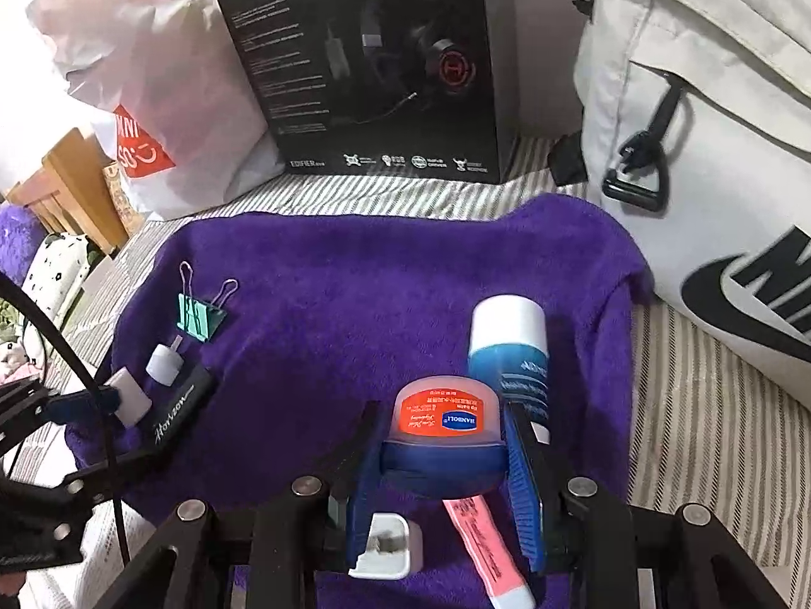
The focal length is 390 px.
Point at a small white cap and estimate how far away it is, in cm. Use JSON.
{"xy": [505, 319], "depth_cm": 17.1}
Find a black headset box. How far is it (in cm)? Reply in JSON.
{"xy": [368, 14], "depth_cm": 19.4}
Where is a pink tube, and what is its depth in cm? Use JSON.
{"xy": [508, 592], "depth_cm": 12.3}
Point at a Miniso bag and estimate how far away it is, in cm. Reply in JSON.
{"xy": [165, 68], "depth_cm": 20.0}
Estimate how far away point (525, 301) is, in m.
0.176
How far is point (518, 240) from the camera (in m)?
0.205
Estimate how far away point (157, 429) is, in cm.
18.6
